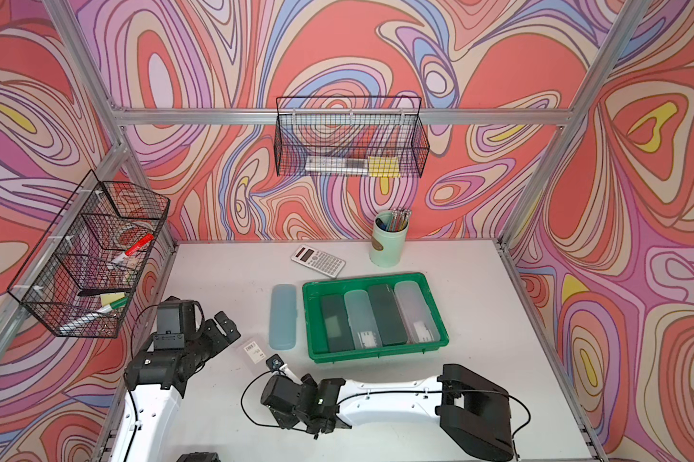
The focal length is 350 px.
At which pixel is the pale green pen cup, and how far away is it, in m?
(387, 248), 1.099 m
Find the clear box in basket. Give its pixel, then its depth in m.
(351, 165), 0.837 m
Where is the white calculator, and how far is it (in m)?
(328, 264), 1.150 m
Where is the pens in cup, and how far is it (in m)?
(399, 218), 1.062 m
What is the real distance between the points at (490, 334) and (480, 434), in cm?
60.2
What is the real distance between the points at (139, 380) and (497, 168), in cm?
107.8
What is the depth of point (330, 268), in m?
1.142
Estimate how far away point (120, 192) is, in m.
0.961
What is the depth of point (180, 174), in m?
1.061
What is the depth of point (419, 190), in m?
1.124
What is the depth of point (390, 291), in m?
1.035
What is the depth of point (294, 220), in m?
1.206
